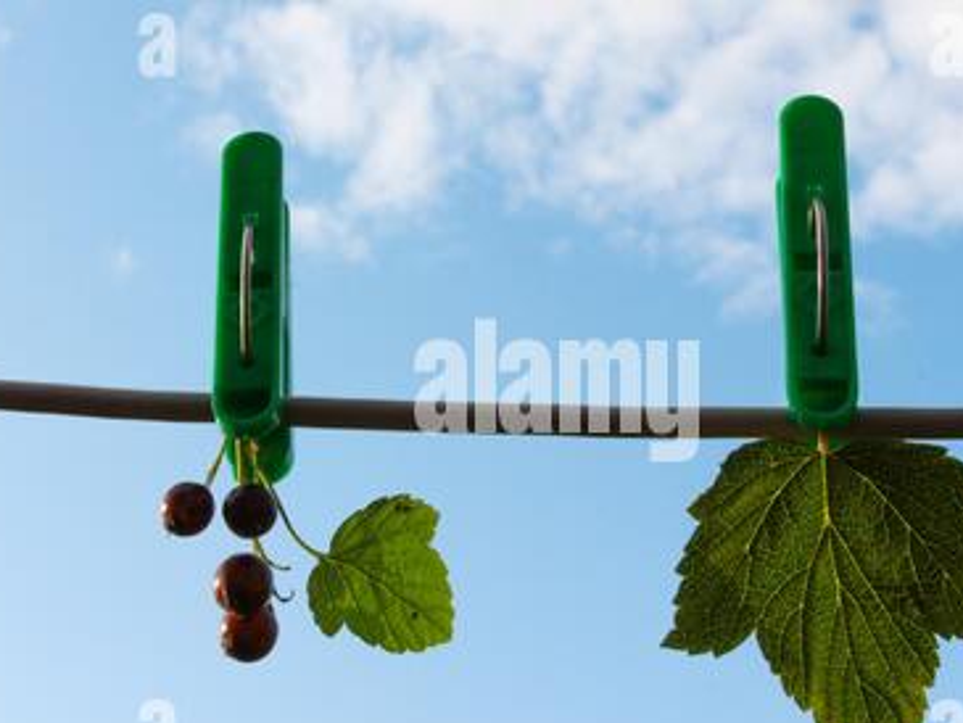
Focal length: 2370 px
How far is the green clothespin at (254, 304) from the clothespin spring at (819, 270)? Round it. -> From the green clothespin at (254, 304) to the clothespin spring at (819, 270) it is 4 inches.
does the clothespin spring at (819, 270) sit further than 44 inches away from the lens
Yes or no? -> No.
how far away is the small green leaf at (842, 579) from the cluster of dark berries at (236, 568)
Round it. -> distance from the cluster of dark berries at (236, 568) to the small green leaf at (842, 579) is roughly 5 inches
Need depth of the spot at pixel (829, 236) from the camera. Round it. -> Seen from the camera, the spot at pixel (829, 236) lies at a depth of 18 inches.
